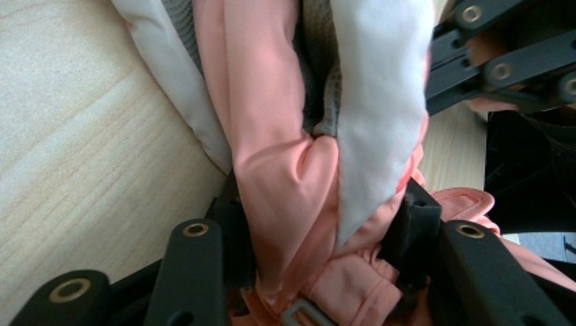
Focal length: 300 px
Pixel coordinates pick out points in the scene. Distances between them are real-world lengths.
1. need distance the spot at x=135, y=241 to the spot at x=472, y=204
10.1 centimetres
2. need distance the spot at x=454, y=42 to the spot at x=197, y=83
8.2 centimetres
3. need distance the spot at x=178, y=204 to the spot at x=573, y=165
40.5 centimetres
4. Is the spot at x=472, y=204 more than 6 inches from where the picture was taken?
nope
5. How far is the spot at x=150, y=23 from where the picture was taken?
8.2 centimetres
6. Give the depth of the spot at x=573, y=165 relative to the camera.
31.3 centimetres
